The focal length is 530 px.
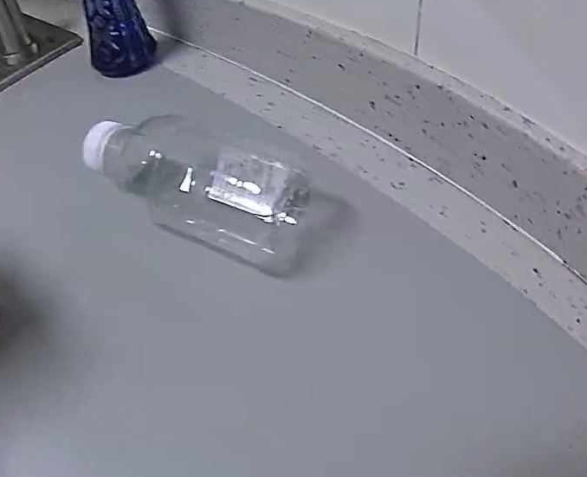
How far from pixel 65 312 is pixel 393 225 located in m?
0.181

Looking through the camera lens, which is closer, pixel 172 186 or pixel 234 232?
pixel 234 232

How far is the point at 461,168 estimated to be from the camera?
29.5 centimetres

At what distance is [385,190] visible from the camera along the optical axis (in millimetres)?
306

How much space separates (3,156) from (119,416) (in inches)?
9.28

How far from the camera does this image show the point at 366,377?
23.1cm

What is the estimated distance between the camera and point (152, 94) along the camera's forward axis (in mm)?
381

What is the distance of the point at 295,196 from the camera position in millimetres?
286

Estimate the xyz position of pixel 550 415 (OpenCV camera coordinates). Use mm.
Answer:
(122, 74, 217)

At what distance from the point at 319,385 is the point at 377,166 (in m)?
0.146

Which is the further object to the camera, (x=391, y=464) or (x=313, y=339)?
(x=313, y=339)

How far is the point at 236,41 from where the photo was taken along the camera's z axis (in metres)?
0.379

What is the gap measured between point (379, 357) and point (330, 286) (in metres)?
0.045

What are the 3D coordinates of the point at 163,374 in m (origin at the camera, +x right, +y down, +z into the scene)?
(-0.059, 0.062, 0.233)

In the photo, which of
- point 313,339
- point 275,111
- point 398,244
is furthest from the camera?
point 275,111

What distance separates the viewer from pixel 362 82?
1.036 ft

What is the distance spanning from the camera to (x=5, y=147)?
13.99 inches

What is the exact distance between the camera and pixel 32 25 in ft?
1.599

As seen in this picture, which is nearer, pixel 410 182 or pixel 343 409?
pixel 343 409

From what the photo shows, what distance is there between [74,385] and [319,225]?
15.2 cm

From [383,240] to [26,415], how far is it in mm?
202

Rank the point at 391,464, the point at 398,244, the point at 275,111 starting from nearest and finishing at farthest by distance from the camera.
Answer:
the point at 391,464 → the point at 398,244 → the point at 275,111

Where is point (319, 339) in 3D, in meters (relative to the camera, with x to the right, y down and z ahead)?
(0.013, 0.046, 0.244)
